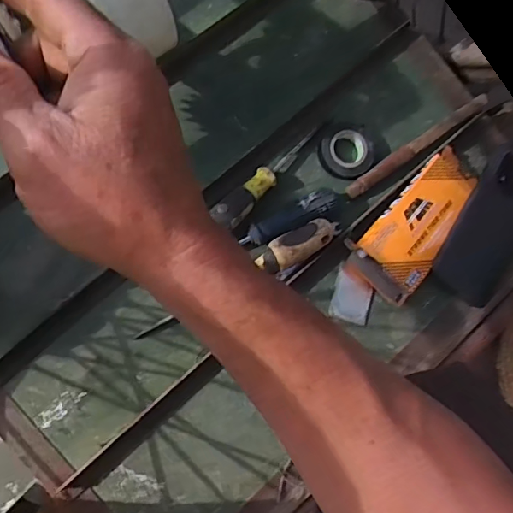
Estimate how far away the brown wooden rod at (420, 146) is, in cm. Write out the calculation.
Edges: (346, 195), (487, 97)
True size ≈ 17.7 cm
Size in the image = √((487 - 346)² + (195 - 97)²) = 172 px
Focal length ≈ 510 px
Depth = focal length · true size / size in the image = 510 · 17.7 / 172 = 52.5 cm
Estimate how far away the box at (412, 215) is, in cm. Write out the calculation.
Edges: (468, 173), (368, 284)
True size ≈ 15.1 cm
Size in the image = √((468 - 368)² + (284 - 173)²) = 149 px
Depth = focal length · true size / size in the image = 510 · 15.1 / 149 = 51.7 cm
